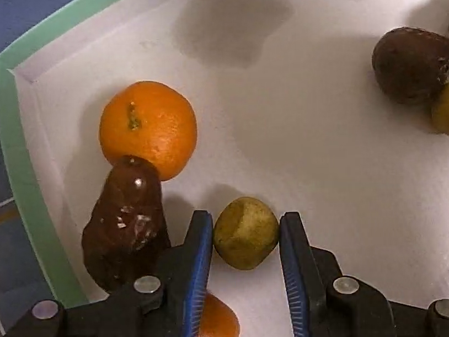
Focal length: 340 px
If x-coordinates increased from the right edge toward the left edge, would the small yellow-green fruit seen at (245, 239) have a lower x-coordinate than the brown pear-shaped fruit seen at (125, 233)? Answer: yes
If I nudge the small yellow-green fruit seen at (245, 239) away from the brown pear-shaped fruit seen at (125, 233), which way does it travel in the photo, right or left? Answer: right
